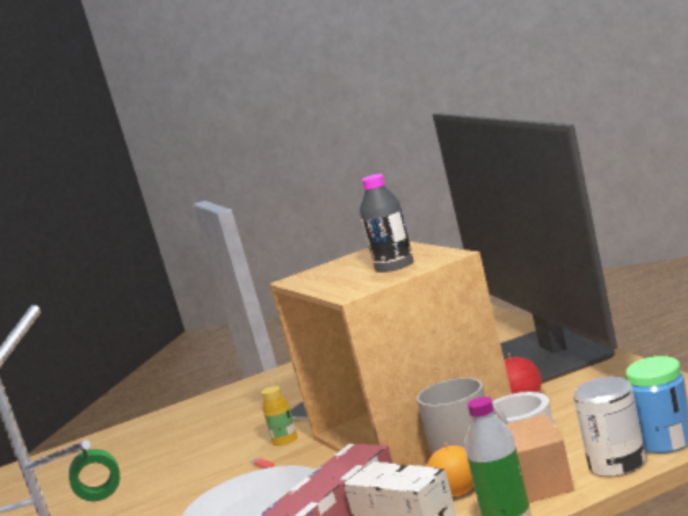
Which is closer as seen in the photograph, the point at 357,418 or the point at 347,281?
the point at 347,281

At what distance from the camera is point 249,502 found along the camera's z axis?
159.4 centimetres

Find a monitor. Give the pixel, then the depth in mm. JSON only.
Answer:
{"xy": [531, 234], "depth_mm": 1756}

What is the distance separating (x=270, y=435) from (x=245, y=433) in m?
0.100

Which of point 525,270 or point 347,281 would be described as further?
point 525,270

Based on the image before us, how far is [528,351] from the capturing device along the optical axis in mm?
1882

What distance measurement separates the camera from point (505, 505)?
1315mm

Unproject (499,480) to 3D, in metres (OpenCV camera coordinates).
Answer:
(0.183, 0.264, 1.308)

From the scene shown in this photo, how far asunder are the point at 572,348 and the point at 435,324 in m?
0.385

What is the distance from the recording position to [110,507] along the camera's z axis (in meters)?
1.722

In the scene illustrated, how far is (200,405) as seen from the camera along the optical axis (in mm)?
2085

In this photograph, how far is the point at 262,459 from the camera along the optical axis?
5.665 feet

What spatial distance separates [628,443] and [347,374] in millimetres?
536

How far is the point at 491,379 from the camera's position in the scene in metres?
1.608

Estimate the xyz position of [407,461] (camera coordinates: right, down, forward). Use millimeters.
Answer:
(89, 285, 1558)

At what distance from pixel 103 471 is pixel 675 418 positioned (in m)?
0.967

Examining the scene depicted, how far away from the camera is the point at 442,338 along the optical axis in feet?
5.133

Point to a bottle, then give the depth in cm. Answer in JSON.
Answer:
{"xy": [495, 469], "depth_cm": 130.5}

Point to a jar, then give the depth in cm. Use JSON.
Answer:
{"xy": [661, 404], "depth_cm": 139.0}
